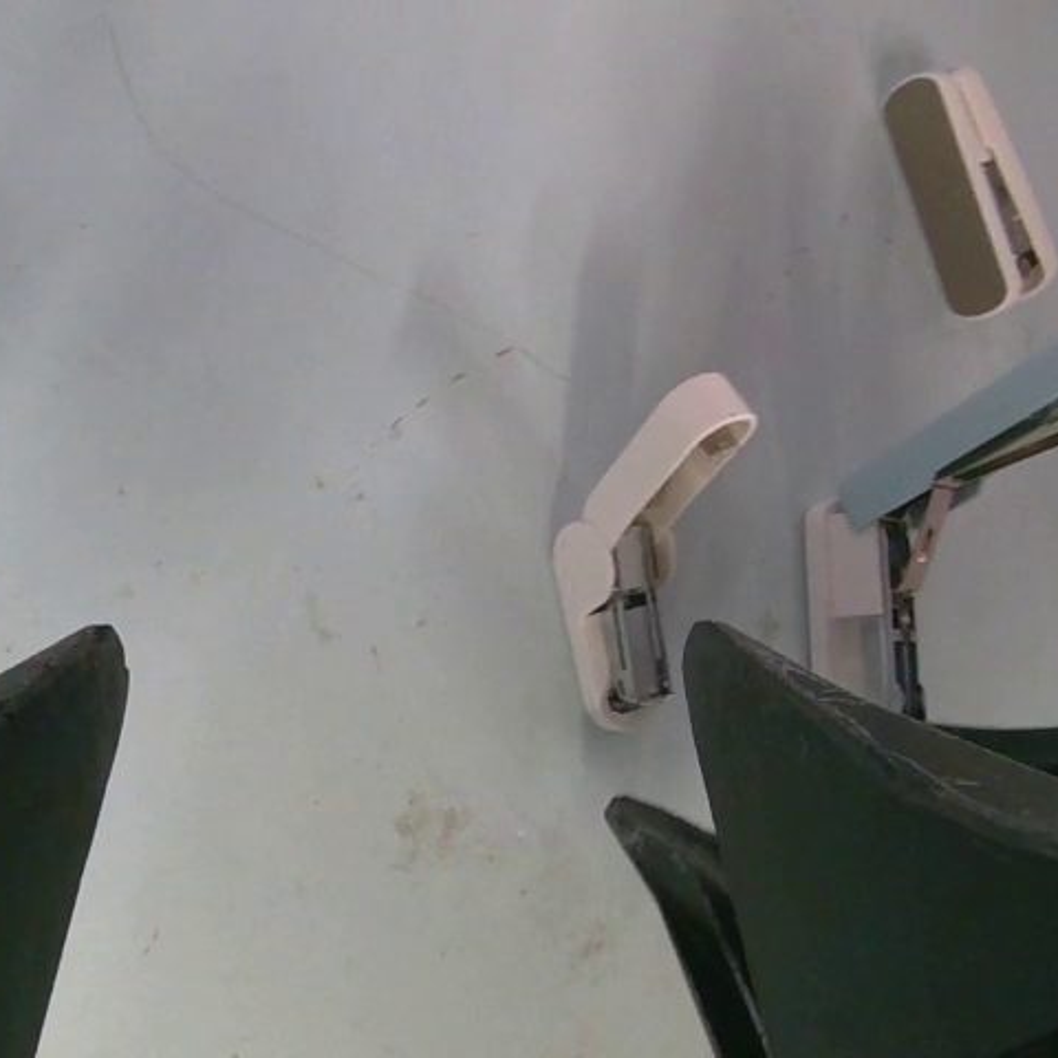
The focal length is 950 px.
What's the biggest dimension of the white-capped stapler at 966,181? Give it in centimetres.
around 9.9 centimetres
Can I get the width of the white-capped stapler at 966,181? Give it in centimetres.
around 5.0 centimetres
From where this photo was taken, how far away is the white-capped stapler at 966,181? Give it in centimetres.
around 38.3 centimetres
